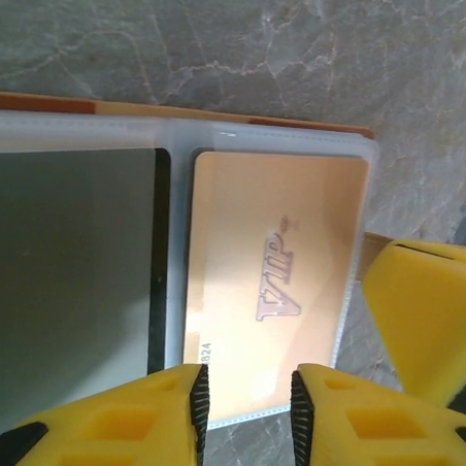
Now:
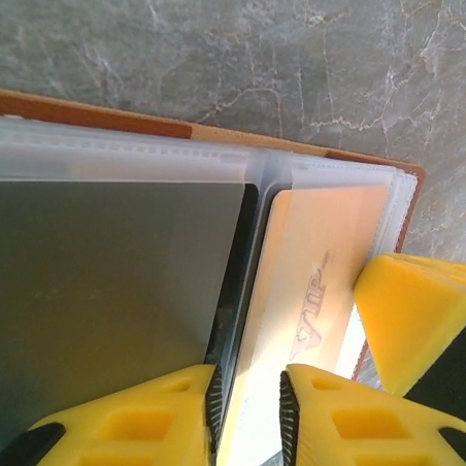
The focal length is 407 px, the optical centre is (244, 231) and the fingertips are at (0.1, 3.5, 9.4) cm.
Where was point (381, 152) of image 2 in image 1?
[276, 98]
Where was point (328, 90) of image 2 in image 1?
[193, 33]
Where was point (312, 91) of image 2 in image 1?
[174, 34]
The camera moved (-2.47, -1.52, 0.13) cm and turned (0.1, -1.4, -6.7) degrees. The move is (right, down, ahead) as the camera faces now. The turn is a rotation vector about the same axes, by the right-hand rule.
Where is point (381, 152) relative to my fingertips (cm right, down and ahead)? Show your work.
In image 1: (276, 98)
Lens distortion: small
With the camera's turn undone = (276, 98) rotated by (-0.1, 1.4, 6.7) degrees = (301, 104)
Disparity in x = 301 − 381 = -80 px
Pixels from centre = 301 − 244 = 57 px
Depth = (focal length × move right − pixels from centre × move ahead) ÷ disparity = (407 × (-2.47) − 57 × 0.13) ÷ (-80) = (-1005.29 − 7.41) ÷ (-80) = -1012.7 ÷ (-80) = 12.7 cm
Right of the camera = (x − centre x) × depth ÷ focal length = (381 − 244) × 12.7 ÷ 407 = 4.3 cm
Down from the camera = (y − centre y) × depth ÷ focal length = (152 − 231) × 12.7 ÷ 407 = -2.5 cm
Offset = (right, down, depth) − fingertips = (4.3, -2.5, 12.7) − (0.1, 3.5, 9.4) = (4.2, -6.0, 3.3) cm
Would closing now pinch that exact spot? no
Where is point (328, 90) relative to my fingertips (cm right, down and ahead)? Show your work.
In image 1: (193, 33)
Lens distortion: small
With the camera's turn undone = (193, 33) rotated by (-0.1, 1.4, 6.7) degrees = (226, 30)
Disparity in x = 226 − 328 = -102 px
Pixels from centre = 226 − 244 = -18 px
Depth = (focal length × move right − pixels from centre × move ahead) ÷ disparity = (407 × (-2.47) − (-18) × 0.13) ÷ (-102) = (-1005.29 − (-2.34)) ÷ (-102) = -1002.95 ÷ (-102) = 9.8 cm
Right of the camera = (x − centre x) × depth ÷ focal length = (328 − 244) × 9.8 ÷ 407 = 2.0 cm
Down from the camera = (y − centre y) × depth ÷ focal length = (90 − 231) × 9.8 ÷ 407 = -3.4 cm
Offset = (right, down, depth) − fingertips = (2.0, -3.4, 9.8) − (0.1, 3.5, 9.4) = (1.9, -6.9, 0.4) cm
Would closing now pinch that exact spot? no
